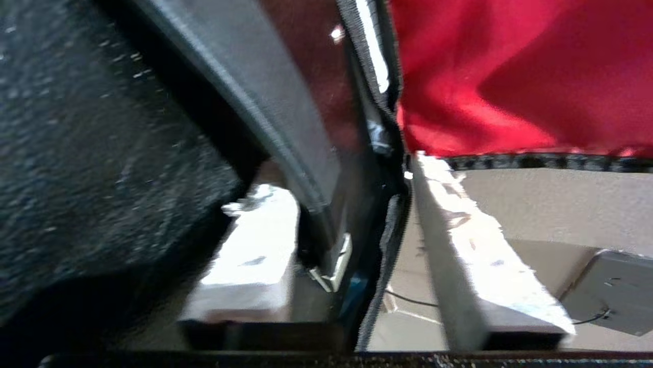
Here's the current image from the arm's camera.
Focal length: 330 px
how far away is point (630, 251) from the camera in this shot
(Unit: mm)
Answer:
288mm.
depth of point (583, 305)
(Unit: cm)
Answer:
39.5cm.
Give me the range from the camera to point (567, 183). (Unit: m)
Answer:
0.261m.
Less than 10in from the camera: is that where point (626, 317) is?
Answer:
Nope.
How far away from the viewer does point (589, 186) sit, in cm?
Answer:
25.4cm.
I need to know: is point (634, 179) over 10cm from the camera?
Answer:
Yep.
